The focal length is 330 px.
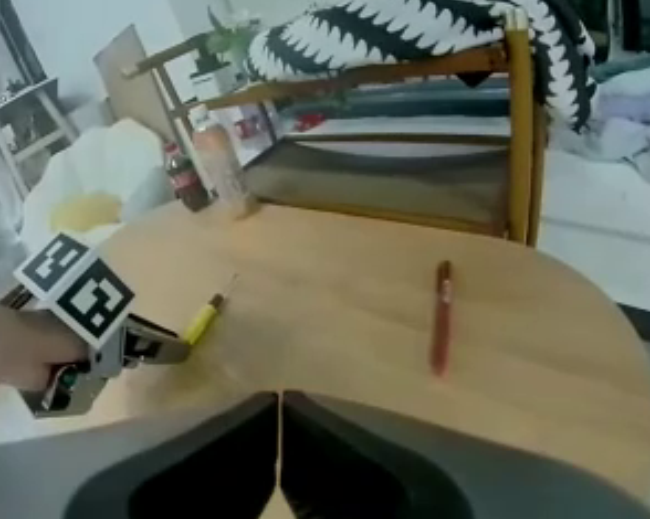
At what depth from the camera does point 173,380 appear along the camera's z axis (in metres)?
0.368

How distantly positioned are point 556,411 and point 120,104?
6.603 ft

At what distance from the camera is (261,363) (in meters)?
0.362

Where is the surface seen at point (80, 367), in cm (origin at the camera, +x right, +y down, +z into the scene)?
(-22.1, 10.4, 25.5)

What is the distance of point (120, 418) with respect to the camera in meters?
0.337

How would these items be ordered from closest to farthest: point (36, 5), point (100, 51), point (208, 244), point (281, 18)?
1. point (208, 244)
2. point (281, 18)
3. point (100, 51)
4. point (36, 5)

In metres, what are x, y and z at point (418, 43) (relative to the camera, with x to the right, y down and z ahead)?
(0.100, -0.216, 0.297)

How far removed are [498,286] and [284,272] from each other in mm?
277

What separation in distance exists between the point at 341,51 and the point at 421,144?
429 millimetres

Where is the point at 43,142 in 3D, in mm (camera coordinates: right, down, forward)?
(-1717, -707, 1559)

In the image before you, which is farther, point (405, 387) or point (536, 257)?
point (536, 257)

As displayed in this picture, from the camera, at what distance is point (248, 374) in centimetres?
35.5

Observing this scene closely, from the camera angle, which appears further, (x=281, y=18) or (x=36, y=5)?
(x=36, y=5)

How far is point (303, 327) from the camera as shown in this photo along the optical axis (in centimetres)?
38.7

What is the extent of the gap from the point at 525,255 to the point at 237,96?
0.492 m

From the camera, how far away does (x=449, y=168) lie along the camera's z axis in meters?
0.620

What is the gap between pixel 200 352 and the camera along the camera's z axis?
1.296 feet

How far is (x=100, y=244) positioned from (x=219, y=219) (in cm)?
36.9

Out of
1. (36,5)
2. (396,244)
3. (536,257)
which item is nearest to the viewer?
(536,257)

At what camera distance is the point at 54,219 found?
52.10 inches

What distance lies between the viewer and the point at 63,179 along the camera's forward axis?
141.1 cm

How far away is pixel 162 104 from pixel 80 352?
52.71 inches

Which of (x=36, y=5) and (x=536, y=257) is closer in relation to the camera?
(x=536, y=257)
